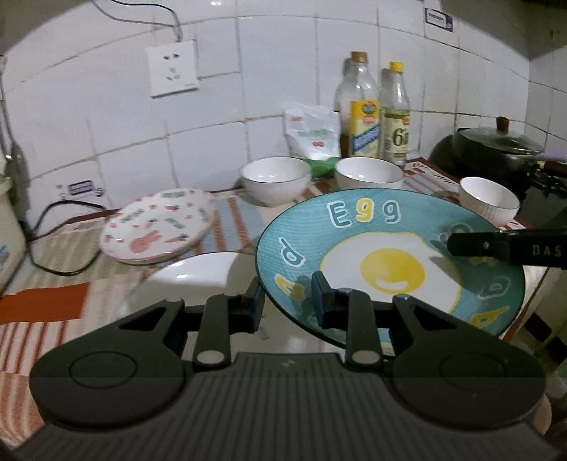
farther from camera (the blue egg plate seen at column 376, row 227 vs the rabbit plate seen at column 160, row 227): The rabbit plate.
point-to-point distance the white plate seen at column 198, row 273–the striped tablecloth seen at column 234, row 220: 147 millimetres.
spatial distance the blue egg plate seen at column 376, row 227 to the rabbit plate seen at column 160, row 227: 326 millimetres.
